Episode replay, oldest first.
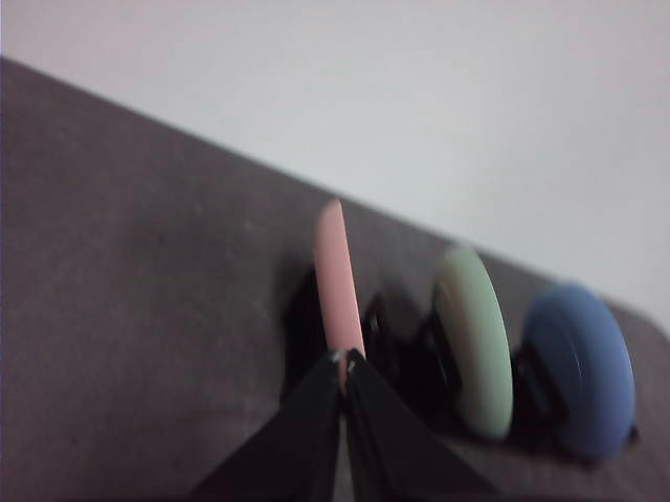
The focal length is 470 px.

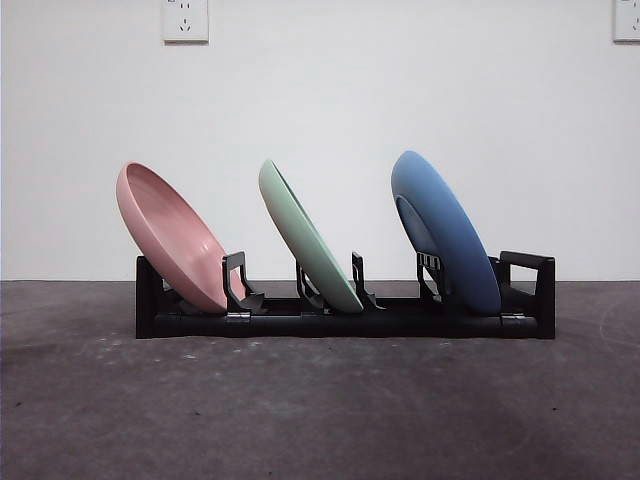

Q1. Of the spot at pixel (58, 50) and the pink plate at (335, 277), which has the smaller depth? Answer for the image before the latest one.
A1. The pink plate at (335, 277).

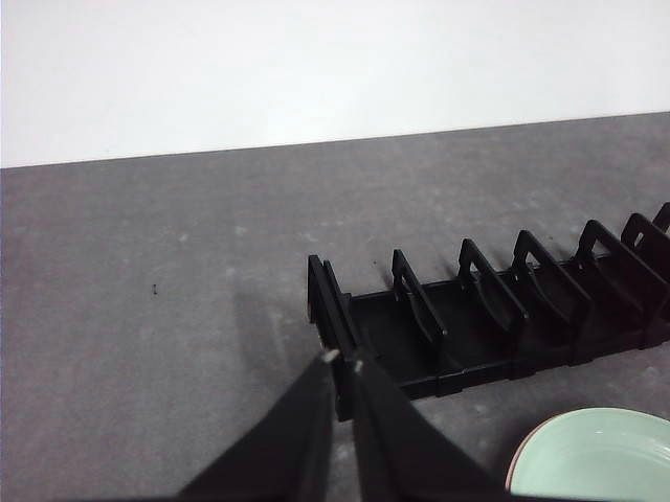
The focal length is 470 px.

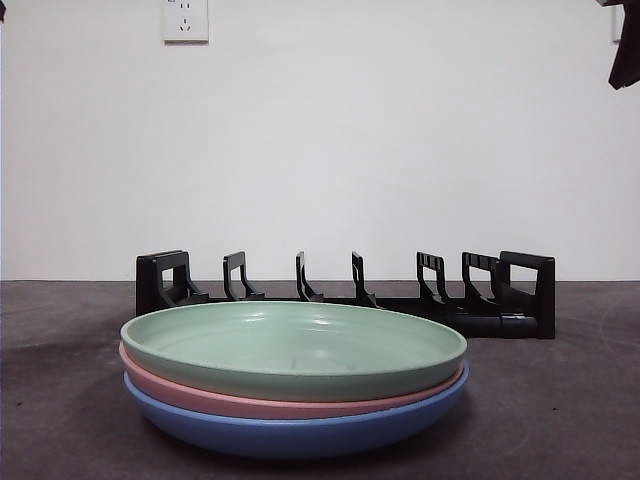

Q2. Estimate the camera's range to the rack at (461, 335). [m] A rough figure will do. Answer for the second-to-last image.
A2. 0.44 m.

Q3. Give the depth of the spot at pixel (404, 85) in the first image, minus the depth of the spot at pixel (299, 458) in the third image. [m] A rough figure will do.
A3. 0.65 m.

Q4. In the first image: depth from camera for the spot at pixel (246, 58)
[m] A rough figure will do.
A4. 0.69 m.

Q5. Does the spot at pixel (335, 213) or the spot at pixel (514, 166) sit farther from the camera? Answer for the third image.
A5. The spot at pixel (514, 166).

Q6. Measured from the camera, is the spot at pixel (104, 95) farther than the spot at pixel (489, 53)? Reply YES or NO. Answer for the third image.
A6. NO.

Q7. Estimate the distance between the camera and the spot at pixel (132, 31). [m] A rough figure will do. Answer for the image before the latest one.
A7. 0.58 m.

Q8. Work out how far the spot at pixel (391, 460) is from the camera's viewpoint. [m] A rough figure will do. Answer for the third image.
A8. 0.07 m.

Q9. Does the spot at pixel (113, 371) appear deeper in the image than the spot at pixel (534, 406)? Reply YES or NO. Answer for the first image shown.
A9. NO.

